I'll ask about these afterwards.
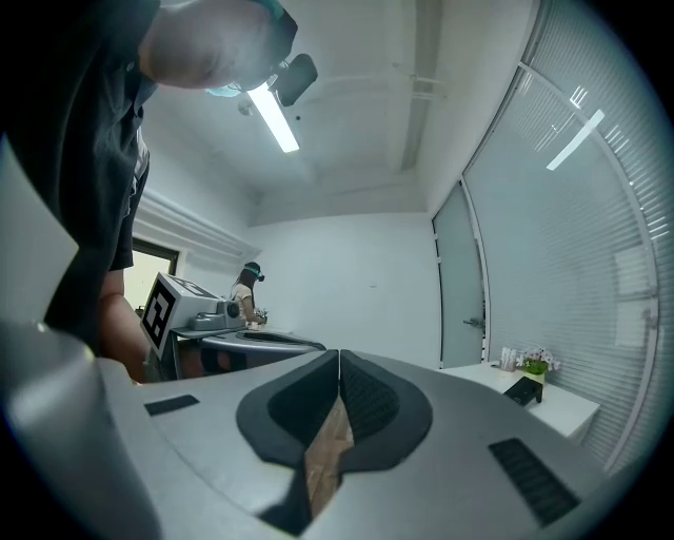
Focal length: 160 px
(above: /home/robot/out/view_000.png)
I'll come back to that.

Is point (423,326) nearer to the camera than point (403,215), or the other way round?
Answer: point (423,326)
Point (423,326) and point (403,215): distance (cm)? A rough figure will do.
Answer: 162
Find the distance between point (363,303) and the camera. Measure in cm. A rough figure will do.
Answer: 214
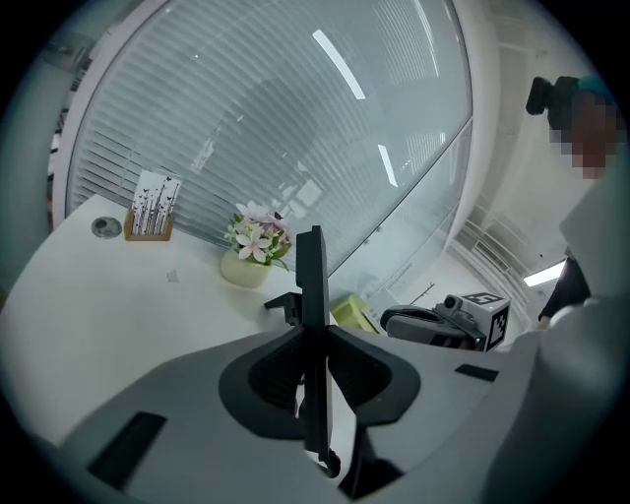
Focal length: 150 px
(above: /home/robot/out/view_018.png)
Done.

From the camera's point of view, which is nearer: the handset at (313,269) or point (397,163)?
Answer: handset at (313,269)
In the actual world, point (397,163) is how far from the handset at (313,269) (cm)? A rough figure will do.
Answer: 70
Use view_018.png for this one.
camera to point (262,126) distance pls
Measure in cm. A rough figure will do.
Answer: 28
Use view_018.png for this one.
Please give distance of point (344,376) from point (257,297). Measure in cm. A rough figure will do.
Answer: 34
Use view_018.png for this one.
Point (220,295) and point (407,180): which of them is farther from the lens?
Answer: point (407,180)
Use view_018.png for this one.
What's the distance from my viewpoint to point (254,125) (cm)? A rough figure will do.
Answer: 27
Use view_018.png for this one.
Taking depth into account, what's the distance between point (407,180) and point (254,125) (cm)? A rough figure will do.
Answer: 73
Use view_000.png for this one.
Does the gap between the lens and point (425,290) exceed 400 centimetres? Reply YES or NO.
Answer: NO.
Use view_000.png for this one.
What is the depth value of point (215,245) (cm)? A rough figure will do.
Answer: 210
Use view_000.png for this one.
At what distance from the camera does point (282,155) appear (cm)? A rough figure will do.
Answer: 218
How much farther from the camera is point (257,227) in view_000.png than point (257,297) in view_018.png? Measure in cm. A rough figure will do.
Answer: 246
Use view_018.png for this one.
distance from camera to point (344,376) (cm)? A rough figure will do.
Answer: 8
